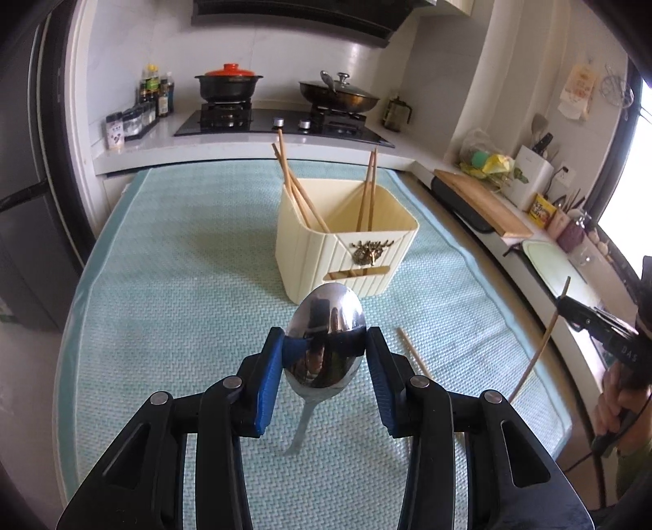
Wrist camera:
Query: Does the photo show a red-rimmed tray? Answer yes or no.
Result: No
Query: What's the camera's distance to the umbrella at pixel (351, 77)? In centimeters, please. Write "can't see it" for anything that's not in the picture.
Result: can't see it
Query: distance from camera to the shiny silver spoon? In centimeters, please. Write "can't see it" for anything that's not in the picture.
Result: 10.7 centimetres
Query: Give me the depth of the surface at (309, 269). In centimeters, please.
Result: 29.0 centimetres
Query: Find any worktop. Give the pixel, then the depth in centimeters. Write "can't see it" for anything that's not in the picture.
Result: (163, 285), 30.6 centimetres
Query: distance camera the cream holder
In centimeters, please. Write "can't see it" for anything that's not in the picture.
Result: 26.8 centimetres
